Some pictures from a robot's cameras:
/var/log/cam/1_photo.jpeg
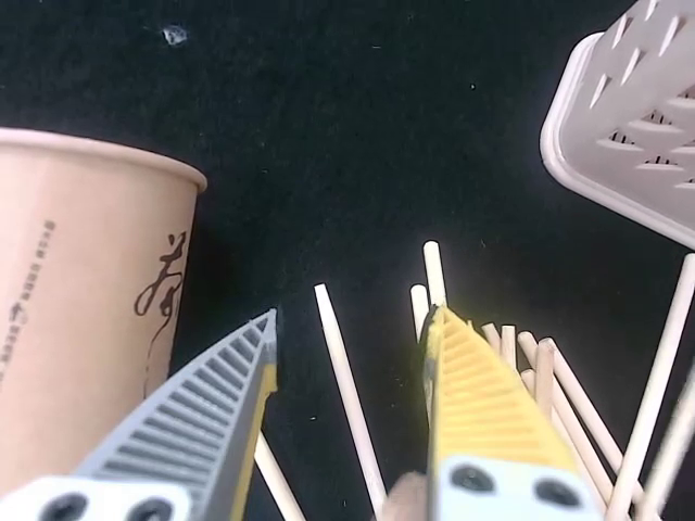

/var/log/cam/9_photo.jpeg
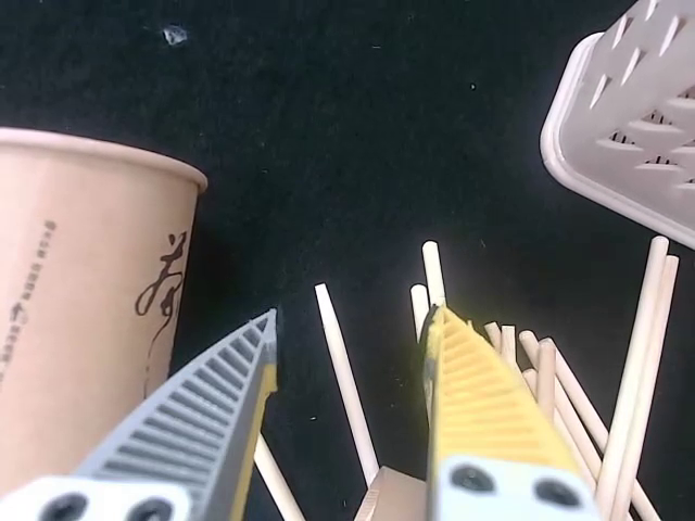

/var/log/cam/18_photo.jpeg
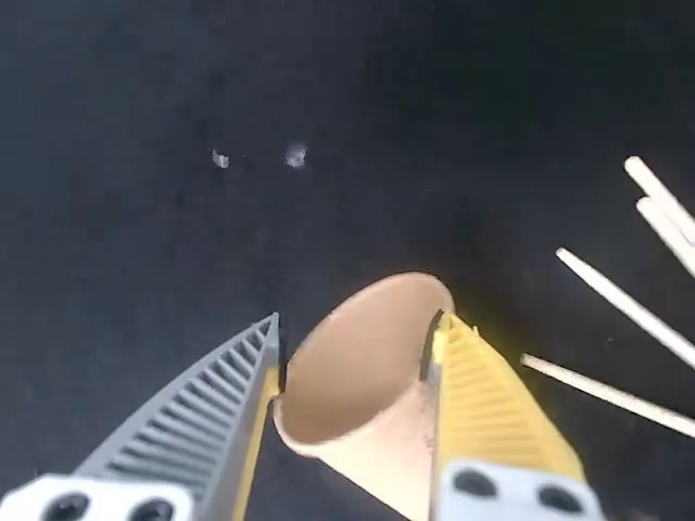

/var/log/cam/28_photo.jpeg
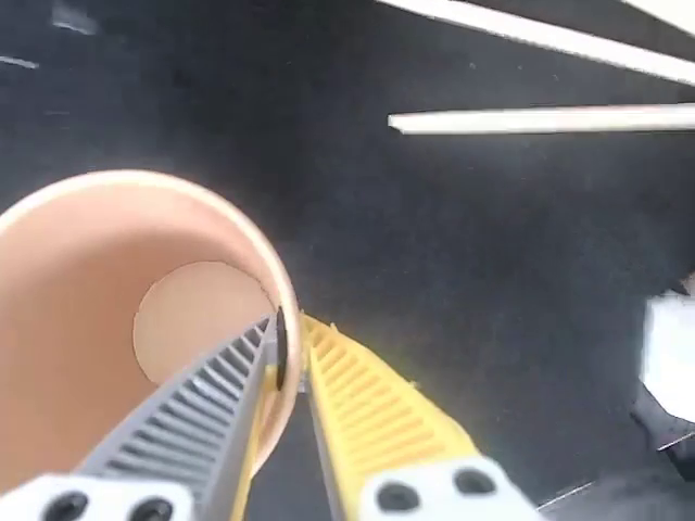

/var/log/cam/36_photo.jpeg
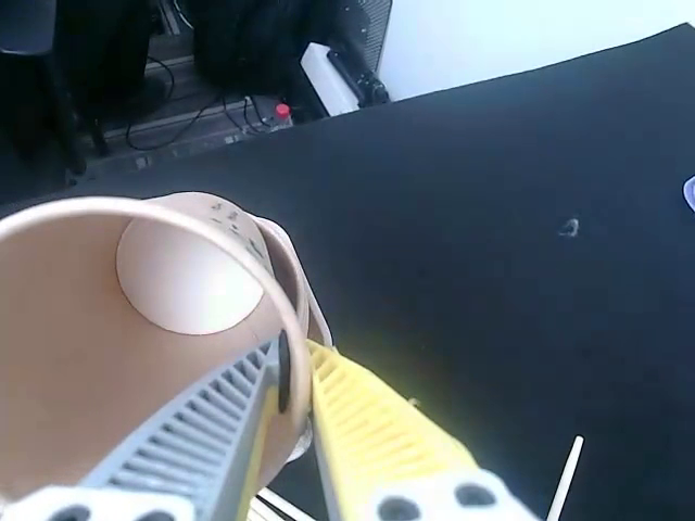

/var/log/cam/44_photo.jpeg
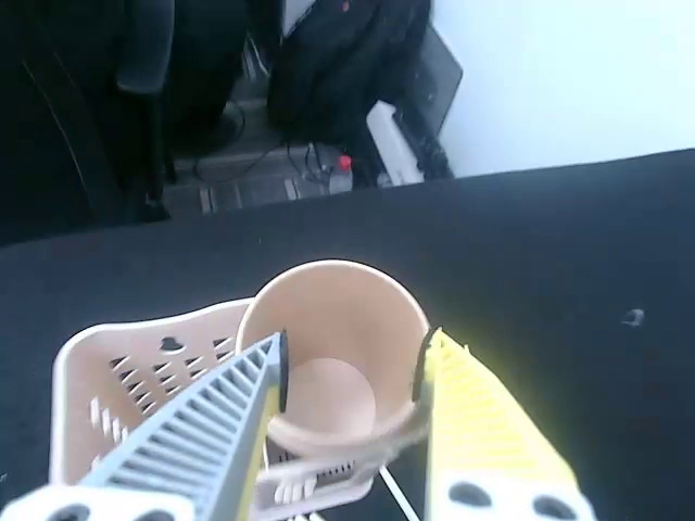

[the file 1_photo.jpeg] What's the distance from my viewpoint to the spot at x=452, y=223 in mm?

193

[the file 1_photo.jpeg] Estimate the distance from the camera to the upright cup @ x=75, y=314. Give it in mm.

119

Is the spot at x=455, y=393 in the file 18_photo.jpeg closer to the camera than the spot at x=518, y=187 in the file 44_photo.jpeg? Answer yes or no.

Yes

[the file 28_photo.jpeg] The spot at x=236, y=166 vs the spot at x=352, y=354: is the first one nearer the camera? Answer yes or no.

No

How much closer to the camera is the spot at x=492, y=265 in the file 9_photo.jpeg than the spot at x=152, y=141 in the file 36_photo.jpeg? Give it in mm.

984

